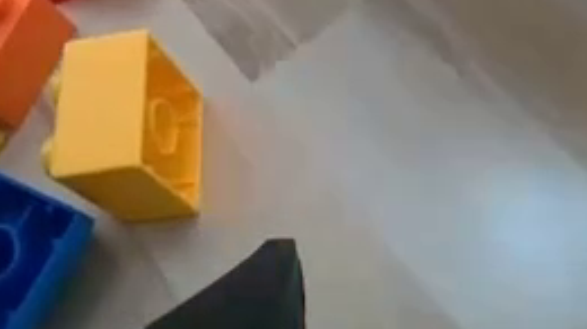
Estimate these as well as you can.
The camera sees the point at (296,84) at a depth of 183 millimeters.
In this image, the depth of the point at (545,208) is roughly 154 millimeters.
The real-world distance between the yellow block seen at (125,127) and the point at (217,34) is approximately 51 millimeters.
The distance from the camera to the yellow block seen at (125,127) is 154 millimeters.
